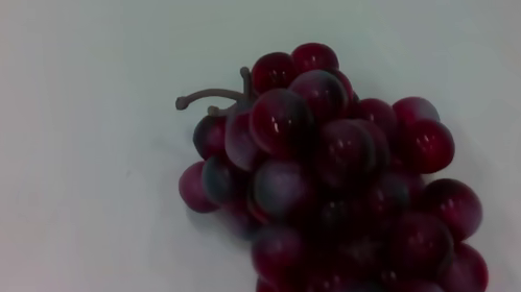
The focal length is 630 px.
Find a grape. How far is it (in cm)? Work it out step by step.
Pixel: (190, 187)
Opposite edges: (188, 168), (202, 212)
Size in pixels = sqrt((202 - 188)^2 + (212 - 168)^2) = 46 px
Real size ≈ 1.6 cm
Distance = focal length * real size / size in pixels = 630 * 1.6 / 46 = 21.9 cm
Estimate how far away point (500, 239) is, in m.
0.231
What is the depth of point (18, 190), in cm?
25.9
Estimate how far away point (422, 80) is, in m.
0.268
